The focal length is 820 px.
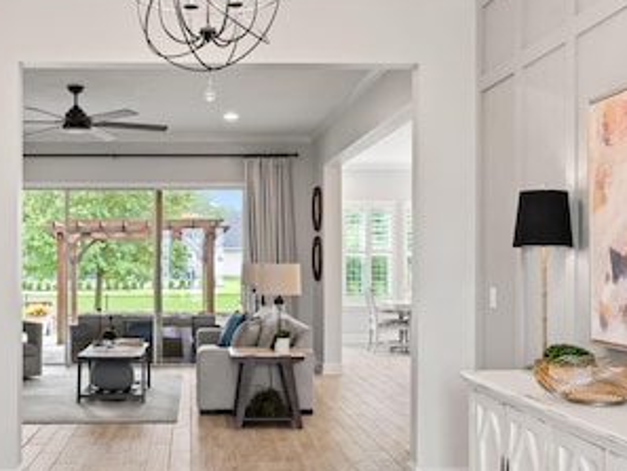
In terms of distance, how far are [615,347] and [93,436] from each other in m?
4.06

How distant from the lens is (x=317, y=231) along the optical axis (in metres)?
10.3

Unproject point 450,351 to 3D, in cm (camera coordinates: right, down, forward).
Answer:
(78, 68, 490)

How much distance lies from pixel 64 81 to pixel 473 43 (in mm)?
3838

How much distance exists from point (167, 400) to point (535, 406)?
5206 millimetres

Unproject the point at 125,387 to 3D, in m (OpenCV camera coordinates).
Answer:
(-1.80, 1.46, 7.66)

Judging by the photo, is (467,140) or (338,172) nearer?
(467,140)

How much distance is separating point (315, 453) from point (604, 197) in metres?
3.06

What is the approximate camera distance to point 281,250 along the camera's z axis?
1044cm

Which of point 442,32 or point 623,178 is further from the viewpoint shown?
point 442,32

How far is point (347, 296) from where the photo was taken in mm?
13109

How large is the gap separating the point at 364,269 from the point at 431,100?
8315 mm

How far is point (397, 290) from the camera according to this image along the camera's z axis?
13.0 metres

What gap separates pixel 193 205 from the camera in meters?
10.9

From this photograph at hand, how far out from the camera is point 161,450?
219 inches

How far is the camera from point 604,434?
7.95ft

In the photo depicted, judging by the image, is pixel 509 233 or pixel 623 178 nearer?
pixel 623 178

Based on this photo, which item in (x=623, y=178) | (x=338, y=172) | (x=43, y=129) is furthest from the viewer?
(x=338, y=172)

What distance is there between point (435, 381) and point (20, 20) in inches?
125

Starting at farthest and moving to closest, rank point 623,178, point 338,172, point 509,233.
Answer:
point 338,172
point 509,233
point 623,178

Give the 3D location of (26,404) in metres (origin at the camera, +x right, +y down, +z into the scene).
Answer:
(-2.59, 1.53, 7.12)

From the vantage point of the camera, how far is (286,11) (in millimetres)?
4776

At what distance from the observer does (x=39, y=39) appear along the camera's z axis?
14.9 feet
